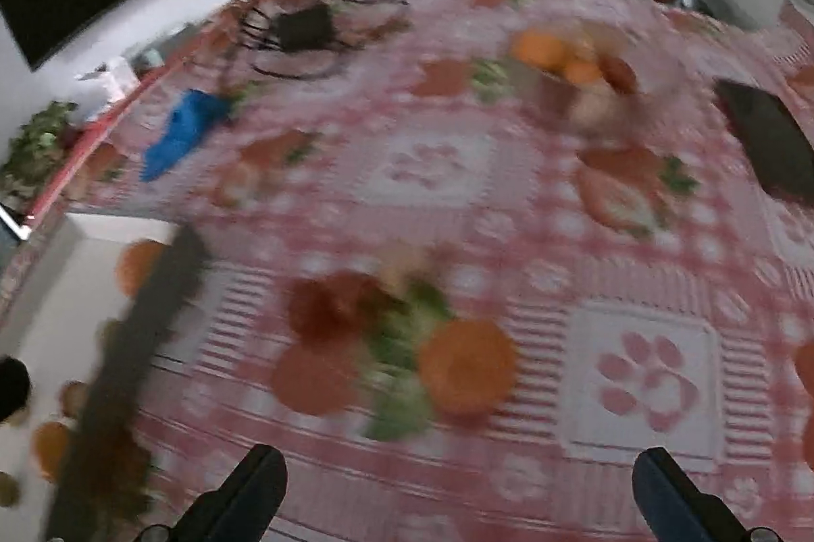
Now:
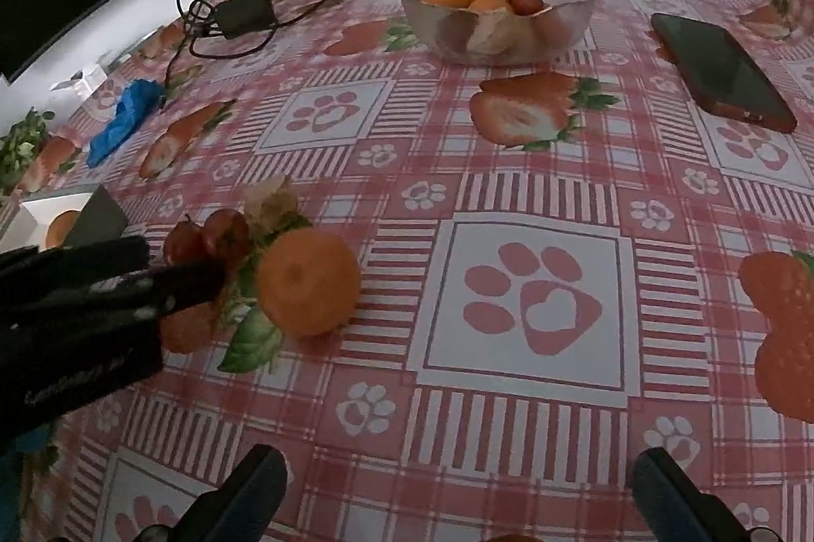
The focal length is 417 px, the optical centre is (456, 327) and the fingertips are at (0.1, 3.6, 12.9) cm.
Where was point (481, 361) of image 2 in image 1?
[614, 438]
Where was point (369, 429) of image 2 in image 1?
[525, 495]
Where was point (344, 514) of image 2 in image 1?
out of view
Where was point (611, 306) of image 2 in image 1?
[705, 391]
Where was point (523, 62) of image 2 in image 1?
[613, 132]
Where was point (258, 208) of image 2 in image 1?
[395, 278]
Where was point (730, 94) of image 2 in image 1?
[789, 177]
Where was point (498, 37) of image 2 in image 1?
[600, 113]
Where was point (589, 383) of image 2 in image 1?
[690, 454]
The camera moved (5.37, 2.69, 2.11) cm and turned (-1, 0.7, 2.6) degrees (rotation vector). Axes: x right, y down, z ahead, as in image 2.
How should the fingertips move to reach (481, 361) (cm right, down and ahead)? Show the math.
Same point in image 1: (614, 438)
Lens distortion: too large to triangulate
Estimated depth ≈ 13.2 cm
Right of the camera = (x - centre x) * depth / focal length = (481 - 456) * 13.2 / 417 = 0.8 cm
Down from the camera = (y - centre y) * depth / focal length = (361 - 327) * 13.2 / 417 = 1.1 cm
From the fingertips = (right, down, depth) - fingertips = (0.8, 1.1, 13.2) - (0.1, 3.6, 12.9) = (0.7, -2.5, 0.3) cm
Between the fingers? no
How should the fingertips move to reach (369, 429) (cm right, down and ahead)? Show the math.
Same point in image 1: (525, 495)
Lens distortion: small
With the camera's turn undone = (525, 495) rotated by (1, -0.7, -2.6) degrees = (527, 483)
Shift in x = 527 - 369 = 158 px
Pixels from centre = 527 - 456 = 71 px
Depth = (focal length * move right - pixels from centre * move ahead) / shift = (417 * 5.37 - 71 * 2.11) / 158 = (2239.29 - 149.81) / 158 = 2089.48 / 158 = 13.2 cm
Right of the camera ≈ -2.9 cm
Down from the camera ≈ 3.3 cm
From the fingertips = (right, down, depth) - fingertips = (-2.9, 3.3, 13.2) - (0.1, 3.6, 12.9) = (-3.0, -0.3, 0.3) cm
Between the fingers? maybe
